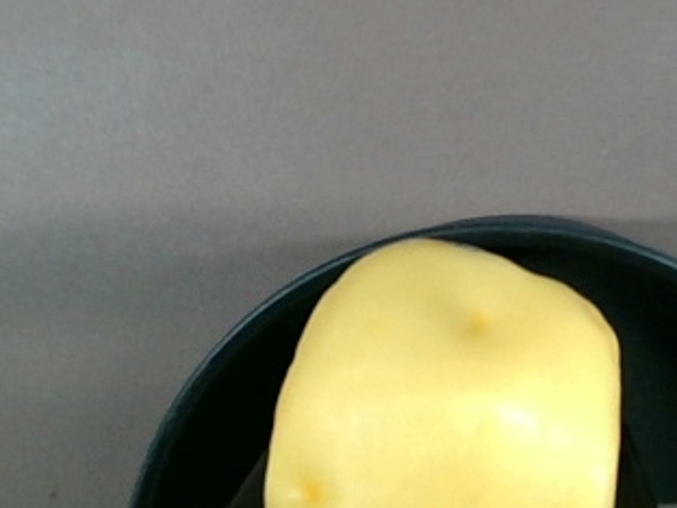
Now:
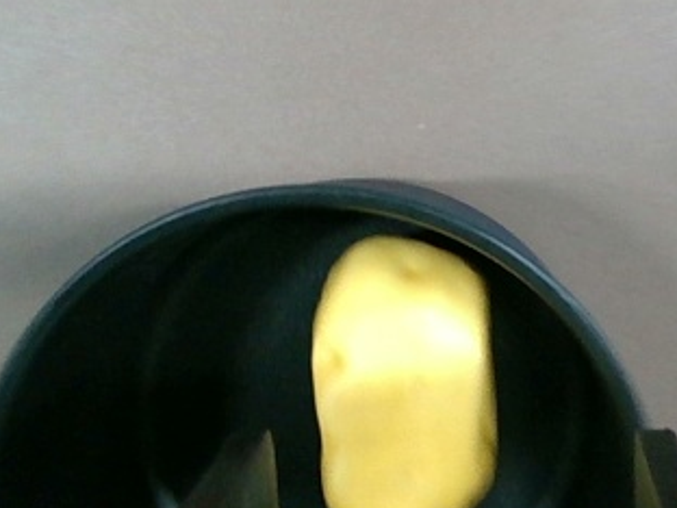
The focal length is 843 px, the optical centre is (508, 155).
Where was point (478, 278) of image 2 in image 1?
moved
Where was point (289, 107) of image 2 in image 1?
[463, 129]
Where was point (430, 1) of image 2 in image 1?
[618, 14]
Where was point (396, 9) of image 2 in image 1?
[580, 23]
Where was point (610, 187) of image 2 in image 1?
out of view
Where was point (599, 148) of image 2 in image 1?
out of view
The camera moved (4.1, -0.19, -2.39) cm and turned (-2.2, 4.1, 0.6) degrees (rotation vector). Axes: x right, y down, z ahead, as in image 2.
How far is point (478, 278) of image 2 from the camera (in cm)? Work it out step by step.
Match in image 1: it moved, so can't triangulate
Estimated depth: about 25.8 cm
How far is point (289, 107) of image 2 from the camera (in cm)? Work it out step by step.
Match in image 1: (463, 129)
Lens distortion: small
Corrected for the turn = (463, 129) rotated by (2.2, -4.1, -0.6) degrees = (402, 97)
Parallax in x = 402 - 289 = 113 px
Pixels from centre = 402 - 508 = -106 px
Depth = (focal length * move right - pixels from centre * move ahead) / parallax = (843 * 4.1 - (-106) * (-2.39)) / 113 = (3456.3 - 253.34) / 113 = 3202.96 / 113 = 28.3 cm
